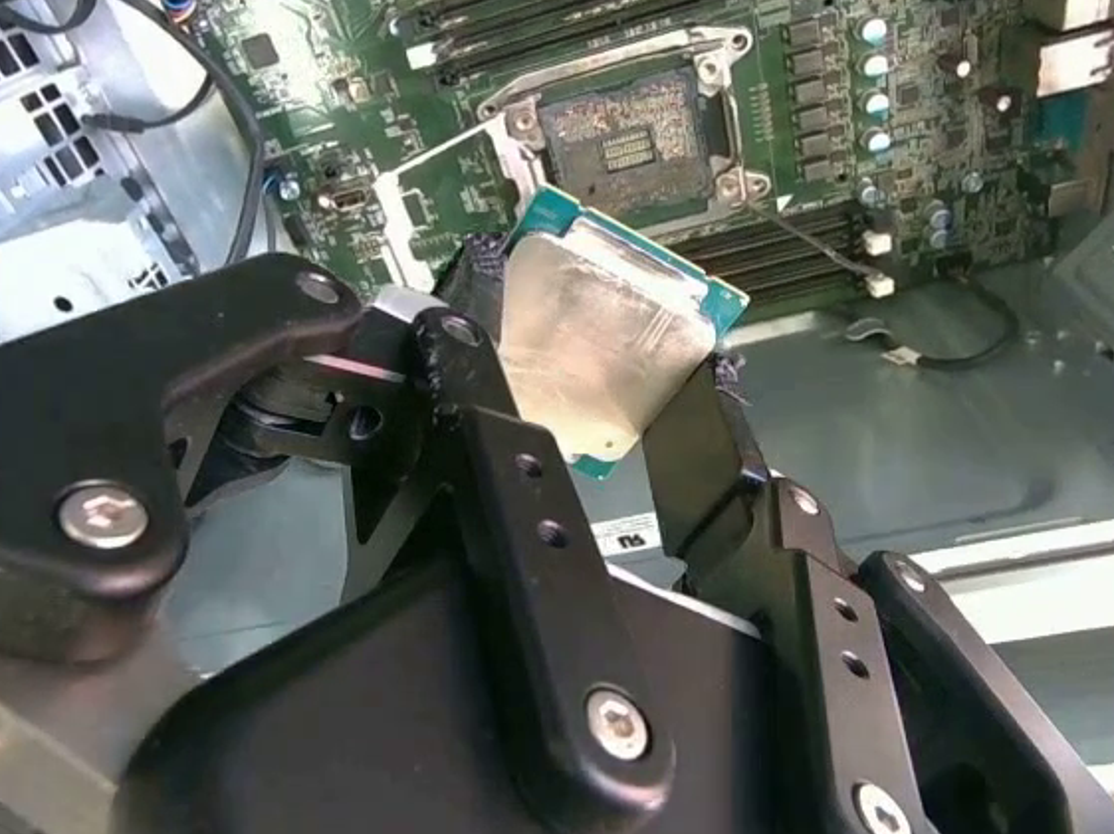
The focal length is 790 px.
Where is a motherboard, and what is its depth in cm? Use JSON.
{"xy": [873, 82], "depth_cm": 28.6}
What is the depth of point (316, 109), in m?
0.30
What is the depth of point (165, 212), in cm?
33.8
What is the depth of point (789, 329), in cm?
34.4
